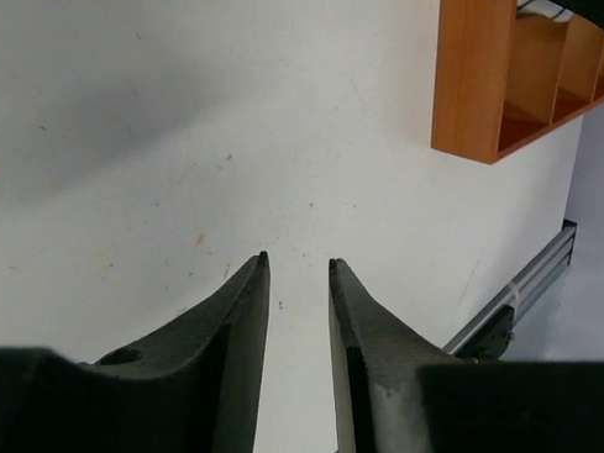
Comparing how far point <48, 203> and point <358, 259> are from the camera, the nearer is point <48, 203>.
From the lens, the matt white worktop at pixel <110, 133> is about 0.19 m away.
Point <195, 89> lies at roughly 0.21 m from the camera.
